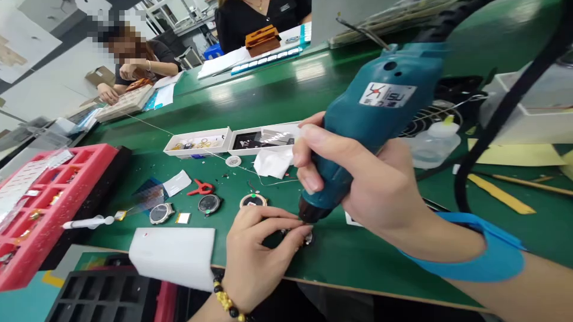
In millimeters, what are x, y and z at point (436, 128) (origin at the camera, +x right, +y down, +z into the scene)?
(153, -48, 261)

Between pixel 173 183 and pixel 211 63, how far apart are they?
82.6 cm

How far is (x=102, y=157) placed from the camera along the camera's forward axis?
1.081 feet

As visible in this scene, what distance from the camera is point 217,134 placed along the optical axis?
0.43 meters

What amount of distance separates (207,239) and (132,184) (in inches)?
12.12

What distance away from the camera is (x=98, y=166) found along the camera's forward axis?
31.9cm

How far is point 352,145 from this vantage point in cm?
13.3

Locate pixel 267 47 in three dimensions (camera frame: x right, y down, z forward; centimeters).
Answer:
(-6.6, -58.9, 69.9)

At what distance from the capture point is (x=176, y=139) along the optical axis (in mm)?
426

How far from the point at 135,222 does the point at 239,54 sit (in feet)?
3.06

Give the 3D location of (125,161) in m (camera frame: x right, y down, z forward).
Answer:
(-0.457, 0.008, 0.432)

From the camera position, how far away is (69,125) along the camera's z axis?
688mm

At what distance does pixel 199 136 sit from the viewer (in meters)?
0.43

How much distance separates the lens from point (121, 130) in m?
0.77

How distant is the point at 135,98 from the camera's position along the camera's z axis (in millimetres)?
679
